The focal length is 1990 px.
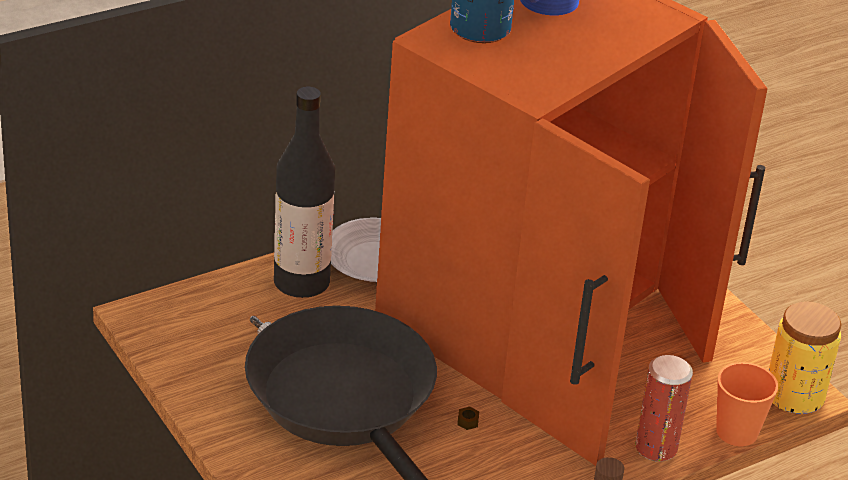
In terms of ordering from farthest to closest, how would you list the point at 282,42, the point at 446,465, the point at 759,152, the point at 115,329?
1. the point at 759,152
2. the point at 282,42
3. the point at 115,329
4. the point at 446,465

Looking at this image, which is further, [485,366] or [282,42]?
[282,42]

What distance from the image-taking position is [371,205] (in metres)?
3.165

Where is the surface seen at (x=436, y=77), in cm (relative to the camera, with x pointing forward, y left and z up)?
(235.1, -1.5, 19.2)

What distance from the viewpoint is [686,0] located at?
16.089ft

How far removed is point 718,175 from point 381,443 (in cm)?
53.7

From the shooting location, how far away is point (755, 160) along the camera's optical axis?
4.370m

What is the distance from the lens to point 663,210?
2.642 meters

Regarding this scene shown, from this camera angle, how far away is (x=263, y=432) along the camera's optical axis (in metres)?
2.449

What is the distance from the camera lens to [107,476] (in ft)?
10.483

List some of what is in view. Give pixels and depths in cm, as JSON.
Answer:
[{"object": "pan", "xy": [343, 377], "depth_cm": 253.3}, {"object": "cylinder", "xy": [609, 469], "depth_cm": 240.6}]

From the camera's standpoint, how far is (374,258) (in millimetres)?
2732

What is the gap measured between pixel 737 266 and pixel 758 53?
0.845 metres

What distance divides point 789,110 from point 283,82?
1.921 m

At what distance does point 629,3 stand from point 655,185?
0.272m

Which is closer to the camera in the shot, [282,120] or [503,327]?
[503,327]

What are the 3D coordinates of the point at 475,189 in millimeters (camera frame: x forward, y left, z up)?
(2388, -62, 60)

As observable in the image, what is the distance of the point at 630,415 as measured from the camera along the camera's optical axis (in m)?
2.518
